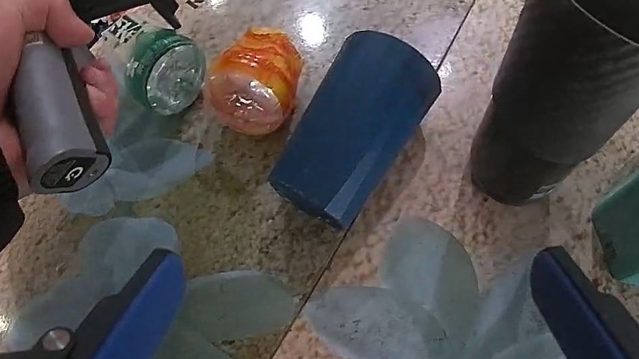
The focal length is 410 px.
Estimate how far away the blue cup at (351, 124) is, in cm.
24.8
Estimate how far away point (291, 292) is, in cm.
24.8
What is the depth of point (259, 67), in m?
0.26
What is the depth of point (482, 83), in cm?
33.0
